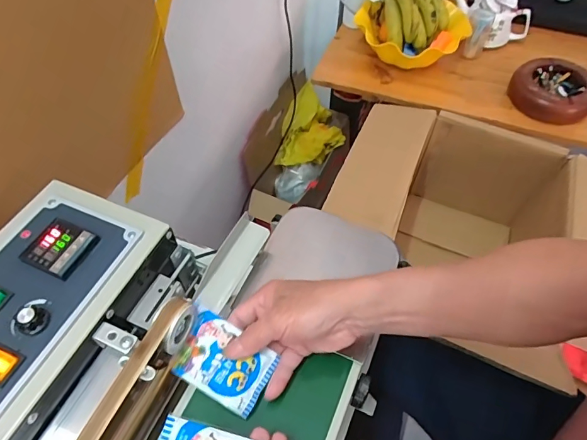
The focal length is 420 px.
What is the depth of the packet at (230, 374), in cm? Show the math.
Edges: (186, 339), (264, 389)
Physical size ≈ 8.9 cm
Size in the image = √((264 − 186)² + (389 − 339)²) = 93 px
Depth = focal length × physical size / size in the image = 420 × 8.9 / 93 = 40.2 cm
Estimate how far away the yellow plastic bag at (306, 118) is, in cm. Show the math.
Edges: (307, 81), (307, 163)
Physical size ≈ 23.4 cm
Size in the image = 163 − 81 = 82 px
Depth = focal length × physical size / size in the image = 420 × 23.4 / 82 = 119.9 cm
